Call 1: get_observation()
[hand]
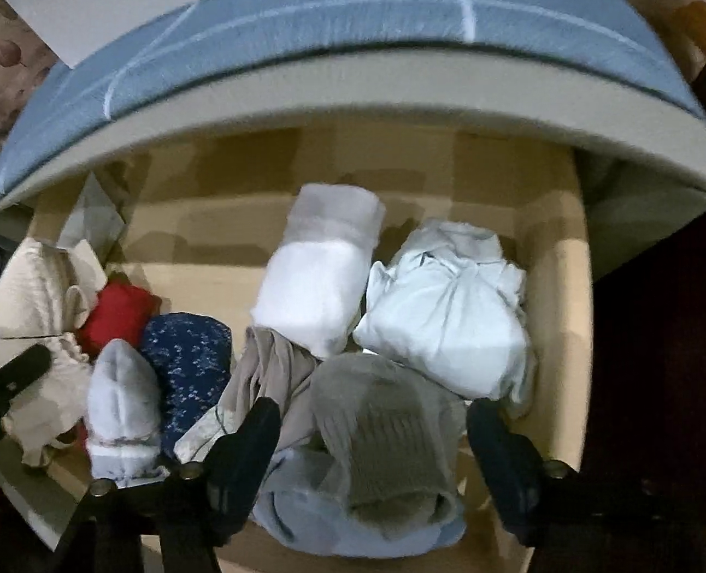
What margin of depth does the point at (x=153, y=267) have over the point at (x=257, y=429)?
8.5 inches

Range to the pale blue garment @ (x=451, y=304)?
7.7 inches

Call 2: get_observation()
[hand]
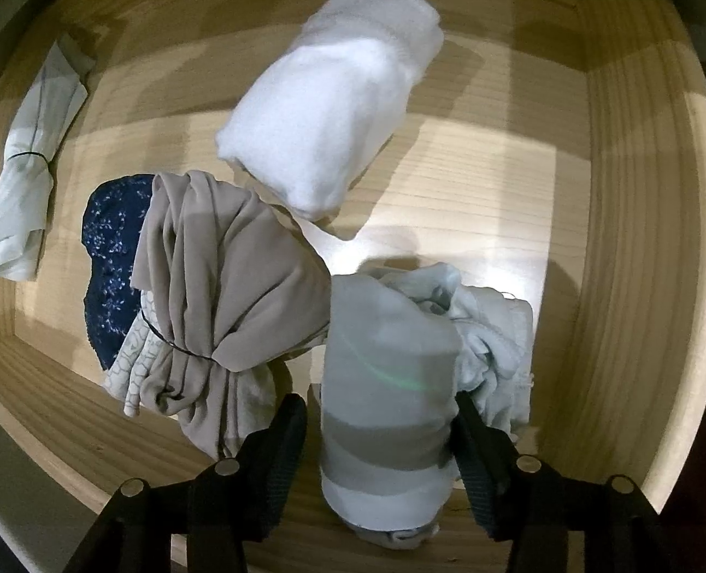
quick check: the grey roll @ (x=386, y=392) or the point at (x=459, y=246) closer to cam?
the grey roll @ (x=386, y=392)

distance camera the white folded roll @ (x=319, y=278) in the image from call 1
8.3 inches

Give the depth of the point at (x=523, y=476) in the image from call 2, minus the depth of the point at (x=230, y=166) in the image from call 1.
-10.5 inches

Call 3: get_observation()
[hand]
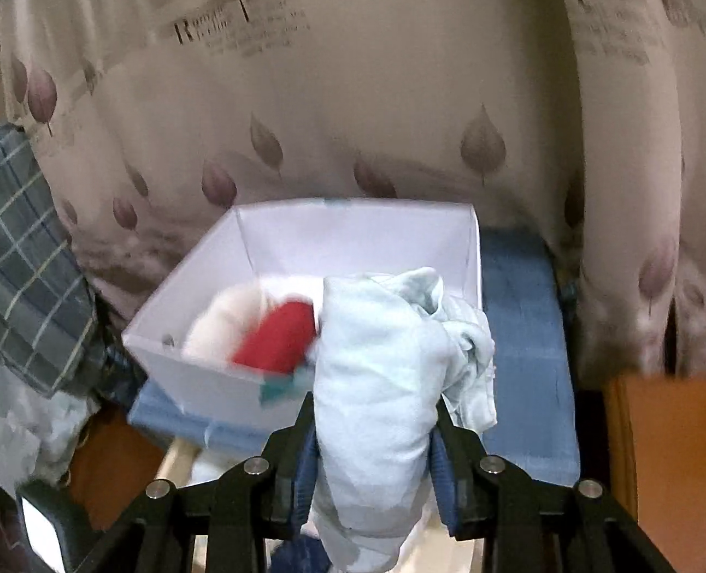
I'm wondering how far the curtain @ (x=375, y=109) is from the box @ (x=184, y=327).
12.3 inches

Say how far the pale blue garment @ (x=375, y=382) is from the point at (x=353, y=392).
0.3 inches

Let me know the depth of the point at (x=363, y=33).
10.7 inches

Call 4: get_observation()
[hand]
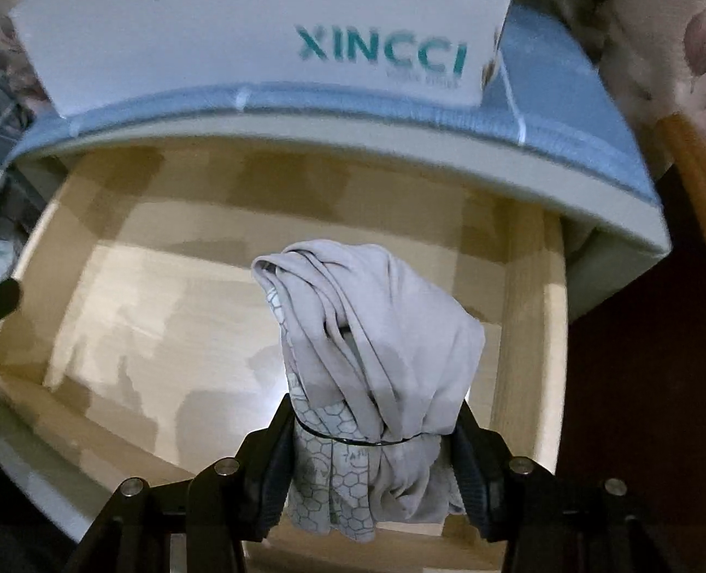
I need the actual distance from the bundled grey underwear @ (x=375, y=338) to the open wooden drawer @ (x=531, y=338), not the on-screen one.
5.2 inches

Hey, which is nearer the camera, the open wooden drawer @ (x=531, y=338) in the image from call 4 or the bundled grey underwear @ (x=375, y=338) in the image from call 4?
the bundled grey underwear

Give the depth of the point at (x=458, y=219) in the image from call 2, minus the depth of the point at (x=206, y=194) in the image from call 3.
-10.7 inches

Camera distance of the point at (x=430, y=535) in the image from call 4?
6.4 inches

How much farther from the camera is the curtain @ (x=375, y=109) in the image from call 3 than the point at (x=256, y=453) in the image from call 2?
10.3 inches

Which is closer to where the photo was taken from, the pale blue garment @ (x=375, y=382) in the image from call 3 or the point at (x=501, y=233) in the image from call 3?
the pale blue garment @ (x=375, y=382) in the image from call 3

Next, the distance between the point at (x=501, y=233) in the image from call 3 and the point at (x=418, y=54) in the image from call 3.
10.8 inches

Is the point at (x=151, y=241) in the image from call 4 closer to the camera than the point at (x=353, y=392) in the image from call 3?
no

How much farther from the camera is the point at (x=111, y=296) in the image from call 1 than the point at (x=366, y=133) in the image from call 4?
4.5 inches

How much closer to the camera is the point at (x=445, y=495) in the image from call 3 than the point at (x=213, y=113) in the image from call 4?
2.9 inches

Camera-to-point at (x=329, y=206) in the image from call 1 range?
8.8 inches

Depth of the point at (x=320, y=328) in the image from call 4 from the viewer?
3.3 inches

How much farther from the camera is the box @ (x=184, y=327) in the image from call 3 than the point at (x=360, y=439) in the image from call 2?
8.9 inches

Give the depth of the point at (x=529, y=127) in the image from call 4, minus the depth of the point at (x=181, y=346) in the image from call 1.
-4.8 inches

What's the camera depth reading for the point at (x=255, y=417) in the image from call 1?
3.8 inches

